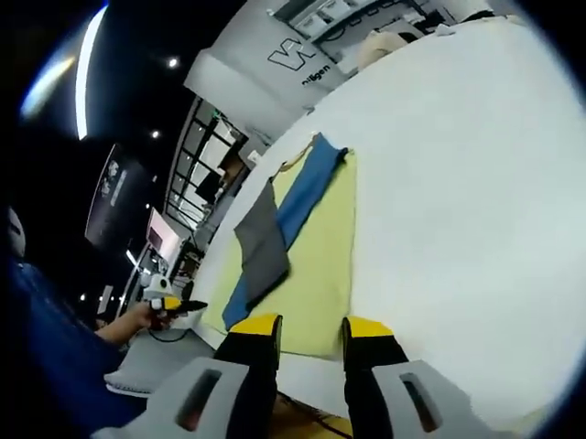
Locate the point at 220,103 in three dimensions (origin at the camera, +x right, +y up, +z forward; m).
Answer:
(-1.312, 1.950, 2.343)

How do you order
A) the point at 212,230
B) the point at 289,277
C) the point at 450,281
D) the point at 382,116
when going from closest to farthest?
the point at 450,281
the point at 289,277
the point at 382,116
the point at 212,230

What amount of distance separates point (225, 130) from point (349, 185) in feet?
13.721

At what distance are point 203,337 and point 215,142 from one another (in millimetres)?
4444

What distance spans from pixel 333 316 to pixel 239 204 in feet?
2.517

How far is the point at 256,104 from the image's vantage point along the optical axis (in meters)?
2.316

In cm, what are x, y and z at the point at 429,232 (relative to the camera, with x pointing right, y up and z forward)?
(8.8, -0.3, 11.5)

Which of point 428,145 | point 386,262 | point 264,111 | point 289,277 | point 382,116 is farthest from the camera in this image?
point 264,111

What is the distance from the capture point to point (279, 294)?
0.679 ft

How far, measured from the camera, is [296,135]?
2.478 feet

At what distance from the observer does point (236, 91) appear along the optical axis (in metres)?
2.163

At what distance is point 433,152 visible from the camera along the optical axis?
146 millimetres

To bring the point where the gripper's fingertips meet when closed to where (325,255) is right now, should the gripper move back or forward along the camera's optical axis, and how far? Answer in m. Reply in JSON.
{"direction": "forward", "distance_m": 0.060}

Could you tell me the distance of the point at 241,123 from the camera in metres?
2.516

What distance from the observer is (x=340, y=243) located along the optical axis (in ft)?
0.596

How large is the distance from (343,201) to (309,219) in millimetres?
59

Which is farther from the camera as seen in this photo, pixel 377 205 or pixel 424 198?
pixel 377 205

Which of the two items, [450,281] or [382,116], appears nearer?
[450,281]

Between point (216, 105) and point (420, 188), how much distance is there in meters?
3.294

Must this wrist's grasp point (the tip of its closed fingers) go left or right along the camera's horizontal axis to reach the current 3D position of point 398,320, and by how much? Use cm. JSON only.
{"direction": "right", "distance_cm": 4.7}

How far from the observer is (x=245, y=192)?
87.0 centimetres

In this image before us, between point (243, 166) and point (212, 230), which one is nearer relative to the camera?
point (243, 166)

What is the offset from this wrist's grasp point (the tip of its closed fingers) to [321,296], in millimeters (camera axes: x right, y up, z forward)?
(4, -4, 31)

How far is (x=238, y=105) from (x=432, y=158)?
303.6cm

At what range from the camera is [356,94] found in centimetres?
48.4

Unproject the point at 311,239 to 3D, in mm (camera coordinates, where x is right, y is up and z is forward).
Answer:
(9, -12, 223)

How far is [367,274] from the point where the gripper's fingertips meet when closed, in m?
0.044
